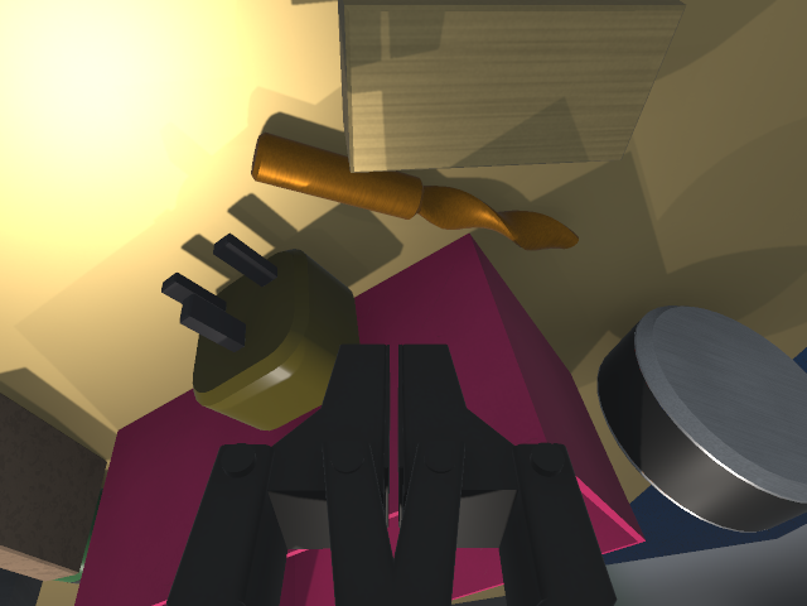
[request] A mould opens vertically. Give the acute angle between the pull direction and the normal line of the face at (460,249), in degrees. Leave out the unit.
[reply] 90
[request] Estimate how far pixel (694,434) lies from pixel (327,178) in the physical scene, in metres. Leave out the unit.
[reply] 0.141
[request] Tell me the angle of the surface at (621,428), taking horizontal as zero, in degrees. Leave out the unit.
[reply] 85
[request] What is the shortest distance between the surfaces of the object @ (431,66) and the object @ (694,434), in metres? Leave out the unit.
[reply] 0.087
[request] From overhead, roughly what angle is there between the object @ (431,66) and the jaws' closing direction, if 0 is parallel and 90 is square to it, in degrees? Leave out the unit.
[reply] 2
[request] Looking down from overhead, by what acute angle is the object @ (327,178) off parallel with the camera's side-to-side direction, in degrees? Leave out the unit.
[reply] 24
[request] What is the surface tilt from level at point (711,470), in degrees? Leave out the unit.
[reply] 45
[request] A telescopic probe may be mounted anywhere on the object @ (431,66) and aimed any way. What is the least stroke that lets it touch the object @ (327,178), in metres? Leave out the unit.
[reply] 0.007
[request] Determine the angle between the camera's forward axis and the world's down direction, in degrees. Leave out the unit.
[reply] 49
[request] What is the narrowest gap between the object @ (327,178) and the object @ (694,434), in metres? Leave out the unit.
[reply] 0.053
